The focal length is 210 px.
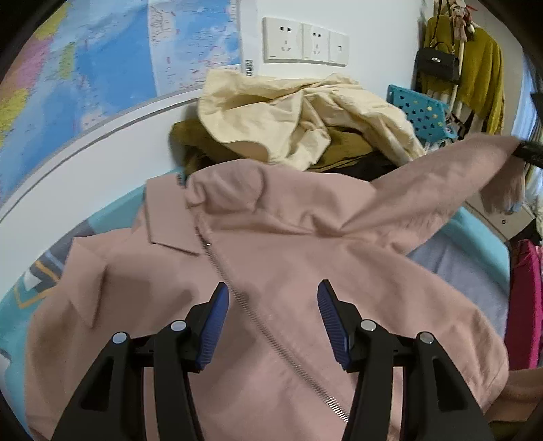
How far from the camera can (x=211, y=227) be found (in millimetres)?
211

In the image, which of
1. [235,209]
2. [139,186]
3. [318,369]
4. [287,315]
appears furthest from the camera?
[139,186]

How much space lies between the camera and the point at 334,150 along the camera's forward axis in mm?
250

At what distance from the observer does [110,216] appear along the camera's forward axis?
0.730 ft

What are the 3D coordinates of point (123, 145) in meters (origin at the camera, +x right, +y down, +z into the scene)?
(-0.189, -0.109, 0.199)

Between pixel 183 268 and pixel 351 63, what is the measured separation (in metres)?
0.542

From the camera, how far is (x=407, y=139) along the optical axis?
248 millimetres

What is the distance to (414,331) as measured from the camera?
0.135 meters

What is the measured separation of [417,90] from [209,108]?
1092 millimetres

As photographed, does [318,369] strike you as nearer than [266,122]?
Yes

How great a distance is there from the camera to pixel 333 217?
205 millimetres

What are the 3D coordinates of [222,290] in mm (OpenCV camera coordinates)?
(-26, 32, 106)

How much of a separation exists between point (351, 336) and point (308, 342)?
9.0 centimetres

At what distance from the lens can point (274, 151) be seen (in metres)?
0.207

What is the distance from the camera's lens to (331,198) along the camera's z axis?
0.651 feet

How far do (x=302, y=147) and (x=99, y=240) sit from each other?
0.934 feet

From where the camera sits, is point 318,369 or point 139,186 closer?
point 318,369
